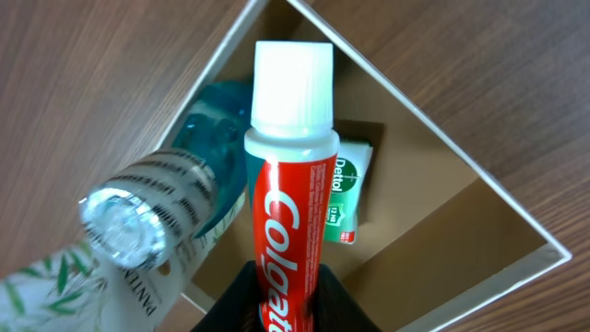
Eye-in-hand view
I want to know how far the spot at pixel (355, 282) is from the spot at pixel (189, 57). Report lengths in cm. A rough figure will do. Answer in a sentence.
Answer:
My estimate is 24 centimetres.
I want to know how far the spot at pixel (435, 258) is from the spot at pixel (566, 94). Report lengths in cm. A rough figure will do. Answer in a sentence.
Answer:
My estimate is 14 centimetres.
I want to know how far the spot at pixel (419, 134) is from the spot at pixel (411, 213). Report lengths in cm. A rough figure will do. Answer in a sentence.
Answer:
My estimate is 7 centimetres.
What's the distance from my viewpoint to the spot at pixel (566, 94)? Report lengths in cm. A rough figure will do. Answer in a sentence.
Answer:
The depth is 20 centimetres.
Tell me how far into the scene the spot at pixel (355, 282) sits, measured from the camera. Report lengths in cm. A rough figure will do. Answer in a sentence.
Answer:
The depth is 27 centimetres.
